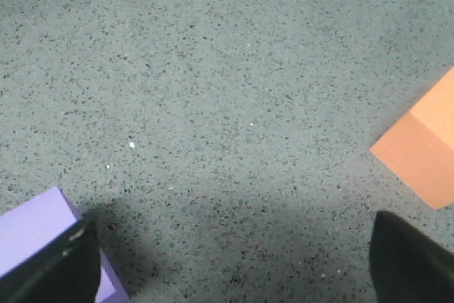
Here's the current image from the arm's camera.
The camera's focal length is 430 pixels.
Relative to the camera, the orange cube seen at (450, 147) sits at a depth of 24.6 cm.
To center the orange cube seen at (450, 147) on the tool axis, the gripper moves 11.9 cm right and 2.4 cm down.
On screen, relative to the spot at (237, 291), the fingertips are higher.
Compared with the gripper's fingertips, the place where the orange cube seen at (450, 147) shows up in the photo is higher.
